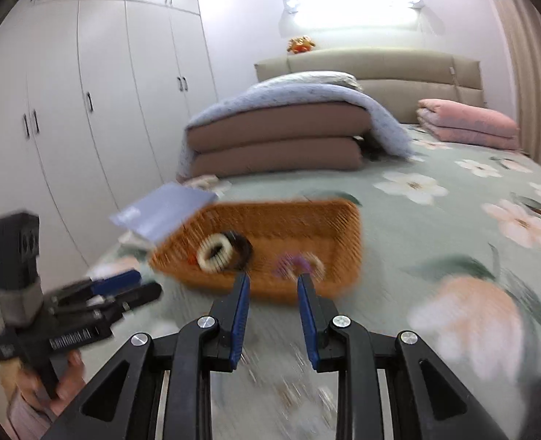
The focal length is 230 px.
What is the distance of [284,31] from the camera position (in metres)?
1.408

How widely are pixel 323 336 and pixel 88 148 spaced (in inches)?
53.10

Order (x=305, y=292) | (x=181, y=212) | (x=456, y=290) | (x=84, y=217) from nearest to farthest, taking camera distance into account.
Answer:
(x=305, y=292), (x=456, y=290), (x=181, y=212), (x=84, y=217)

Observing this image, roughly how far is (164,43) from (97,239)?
1498 mm

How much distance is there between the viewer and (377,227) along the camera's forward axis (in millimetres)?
367

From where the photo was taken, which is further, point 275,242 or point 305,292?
point 275,242

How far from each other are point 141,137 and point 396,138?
1.403 meters

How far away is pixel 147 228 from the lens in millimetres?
454

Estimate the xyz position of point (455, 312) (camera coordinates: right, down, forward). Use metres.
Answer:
(0.219, 0.110, 0.182)

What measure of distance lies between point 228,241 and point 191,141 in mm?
585

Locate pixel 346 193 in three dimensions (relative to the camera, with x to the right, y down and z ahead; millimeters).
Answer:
(179, -64, 511)

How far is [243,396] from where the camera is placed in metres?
0.169

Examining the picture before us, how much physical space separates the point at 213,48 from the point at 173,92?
739mm

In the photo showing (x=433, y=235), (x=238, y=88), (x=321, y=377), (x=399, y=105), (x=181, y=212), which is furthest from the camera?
(x=238, y=88)

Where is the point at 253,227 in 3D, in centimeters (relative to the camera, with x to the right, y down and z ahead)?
(-3.1, 1.4, 39.7)

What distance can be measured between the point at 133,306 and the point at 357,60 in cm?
178.9

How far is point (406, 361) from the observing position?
5.1 cm

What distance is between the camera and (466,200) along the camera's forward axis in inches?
14.78

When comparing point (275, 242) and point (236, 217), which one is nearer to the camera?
point (275, 242)

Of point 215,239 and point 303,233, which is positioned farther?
point 303,233

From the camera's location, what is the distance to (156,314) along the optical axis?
281 mm

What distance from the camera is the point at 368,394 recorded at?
0.138 ft

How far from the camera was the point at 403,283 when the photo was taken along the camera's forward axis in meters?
0.249
